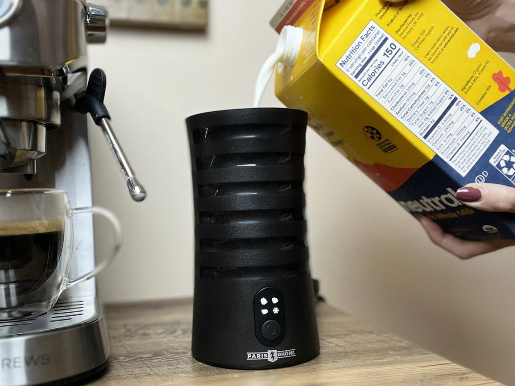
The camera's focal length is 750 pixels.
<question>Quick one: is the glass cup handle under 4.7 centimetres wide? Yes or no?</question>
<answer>yes</answer>
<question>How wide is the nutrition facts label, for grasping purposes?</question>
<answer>about 4.6 centimetres</answer>
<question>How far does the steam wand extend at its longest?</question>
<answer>about 10.6 centimetres</answer>
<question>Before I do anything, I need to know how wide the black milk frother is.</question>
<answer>about 8.6 centimetres</answer>
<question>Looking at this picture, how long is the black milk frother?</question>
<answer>about 20.4 centimetres</answer>
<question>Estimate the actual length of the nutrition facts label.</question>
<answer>about 13.4 centimetres</answer>
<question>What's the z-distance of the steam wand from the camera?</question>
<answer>about 59.1 centimetres</answer>
